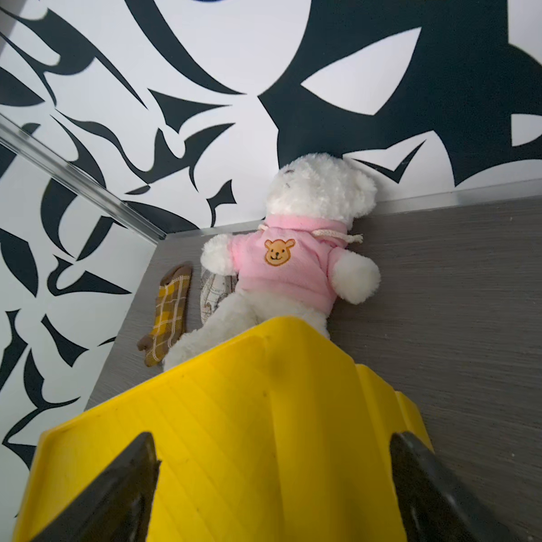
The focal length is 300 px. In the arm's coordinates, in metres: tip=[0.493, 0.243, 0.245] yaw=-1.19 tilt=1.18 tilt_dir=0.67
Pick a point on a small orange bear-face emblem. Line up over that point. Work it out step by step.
Small orange bear-face emblem: pixel (278, 254)
Going straight down, the gripper lands at: (441, 486)
Offset right in the image ≈ -0.097 m
Offset up in the image ≈ 0.202 m
Image right, in the arm's axes = (cos(yaw), sin(yaw)) = (cos(-1.19), sin(-1.19)) = (0.372, -0.928)
Image up, in the arm's axes = (-sin(yaw), cos(yaw)) = (0.928, 0.372)
Move = offset right × image right + offset up × image up = -0.097 × (0.372, -0.928) + 0.202 × (0.928, 0.372) = (0.151, 0.165) m
Goal = tip + move = (0.493, 0.243) + (0.151, 0.165) = (0.644, 0.408) m
Length of the move = √(0.151² + 0.165²) = 0.224 m
Lined up to begin with (within 0.02 m)? 0.224 ≥ 0.02, so no
